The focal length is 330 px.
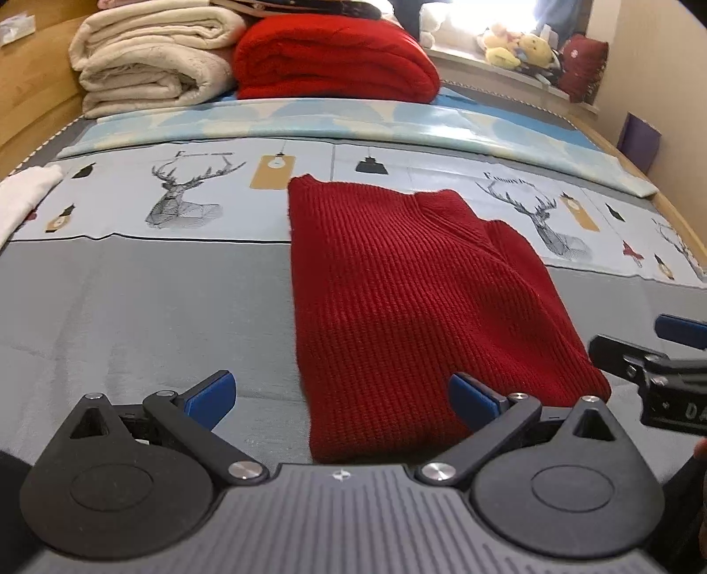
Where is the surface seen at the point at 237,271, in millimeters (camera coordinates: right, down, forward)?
(-127, -28, 378)

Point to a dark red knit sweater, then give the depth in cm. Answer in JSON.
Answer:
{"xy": [410, 309], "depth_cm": 22.2}

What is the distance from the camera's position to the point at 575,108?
1.072 meters

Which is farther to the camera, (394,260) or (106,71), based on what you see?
(106,71)

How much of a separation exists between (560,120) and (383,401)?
153.2cm

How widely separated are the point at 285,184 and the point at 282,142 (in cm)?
16.6

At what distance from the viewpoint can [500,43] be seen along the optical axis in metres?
1.046

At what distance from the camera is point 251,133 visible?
62.1cm

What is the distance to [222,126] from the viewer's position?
25.21 inches

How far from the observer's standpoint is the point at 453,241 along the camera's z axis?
0.919ft

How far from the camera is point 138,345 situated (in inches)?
11.72

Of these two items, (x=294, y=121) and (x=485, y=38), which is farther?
(x=485, y=38)

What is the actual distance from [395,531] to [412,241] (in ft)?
0.833

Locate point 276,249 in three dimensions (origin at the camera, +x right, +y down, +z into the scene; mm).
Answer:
(-85, -57, 407)

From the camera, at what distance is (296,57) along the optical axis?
2.245ft

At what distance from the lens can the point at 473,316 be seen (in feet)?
0.754

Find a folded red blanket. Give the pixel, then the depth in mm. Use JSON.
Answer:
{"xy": [332, 53], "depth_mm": 678}

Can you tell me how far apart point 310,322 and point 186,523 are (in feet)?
0.629
